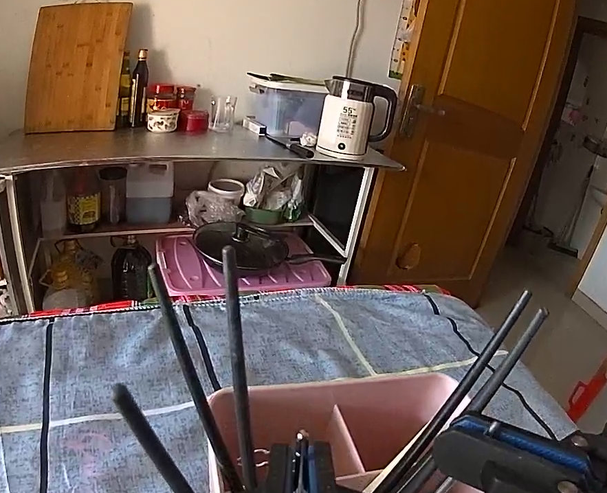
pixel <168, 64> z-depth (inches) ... 50.5
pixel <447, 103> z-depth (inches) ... 53.5
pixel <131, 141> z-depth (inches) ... 43.8
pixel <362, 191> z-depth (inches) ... 50.5
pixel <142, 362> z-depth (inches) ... 14.8
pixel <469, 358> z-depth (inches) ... 19.0
